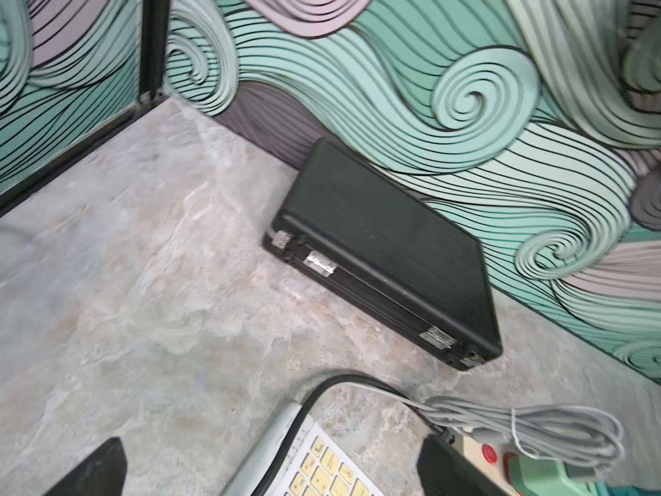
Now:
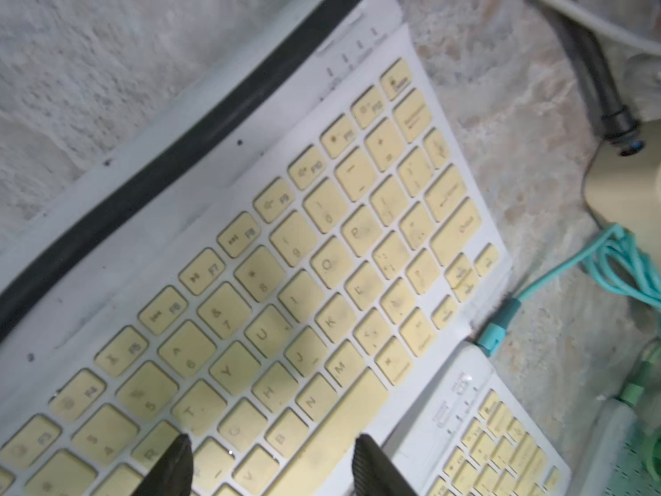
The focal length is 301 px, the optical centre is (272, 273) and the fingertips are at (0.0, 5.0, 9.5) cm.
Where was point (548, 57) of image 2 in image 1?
[389, 403]
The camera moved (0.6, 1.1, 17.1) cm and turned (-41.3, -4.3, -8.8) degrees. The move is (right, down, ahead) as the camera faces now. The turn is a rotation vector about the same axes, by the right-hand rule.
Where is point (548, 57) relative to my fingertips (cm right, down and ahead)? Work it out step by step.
In image 1: (389, 403)
Lens distortion: small
With the camera's turn undone = (389, 403) rotated by (41.3, 4.3, 8.8) degrees = (405, 195)
Shift in x = 405 - 548 = -143 px
Pixels from centre = 405 - 272 = 133 px
Depth = (focal length * move right - pixels from centre * move ahead) / shift = (301 * 0.6 - 133 * 17.1) / (-143) = (180.6 - 2274.3) / (-143) = -2093.7 / (-143) = 14.6 cm
Right of the camera ≈ 13.4 cm
Down from the camera ≈ -9.9 cm
Offset = (right, down, depth) - fingertips = (13.4, -9.9, 14.6) - (0.0, 5.0, 9.5) = (13.4, -14.9, 5.1) cm
If I closed now, would that point be between the fingertips? no
